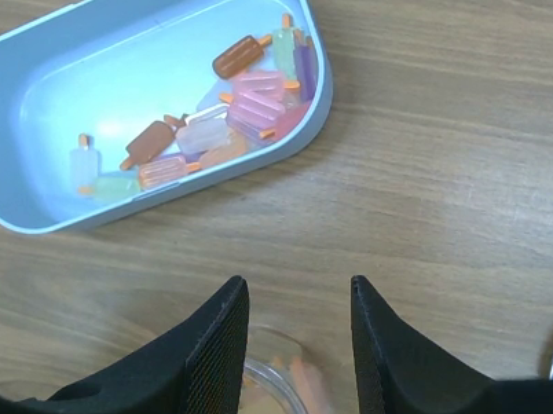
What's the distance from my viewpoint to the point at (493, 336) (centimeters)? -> About 26.0 cm from the camera.
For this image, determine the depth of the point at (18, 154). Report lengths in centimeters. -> Around 31.5 cm.
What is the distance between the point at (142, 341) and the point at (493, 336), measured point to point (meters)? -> I'd say 0.189 m.
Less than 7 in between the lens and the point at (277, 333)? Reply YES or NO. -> NO.
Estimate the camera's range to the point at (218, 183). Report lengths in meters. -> I'd say 0.287 m.
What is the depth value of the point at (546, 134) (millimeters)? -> Looks like 255 mm.
